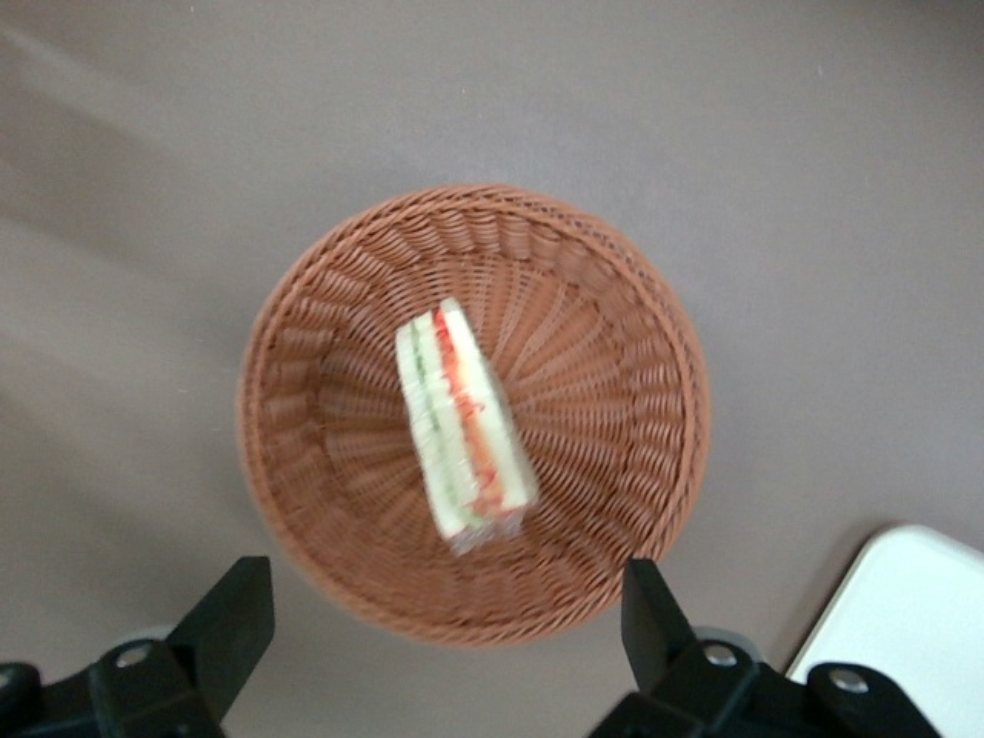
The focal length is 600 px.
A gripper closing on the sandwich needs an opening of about 2.1 in.
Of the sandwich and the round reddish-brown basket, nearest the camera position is the sandwich.
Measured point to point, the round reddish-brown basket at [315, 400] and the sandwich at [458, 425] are 5.3 in apart.
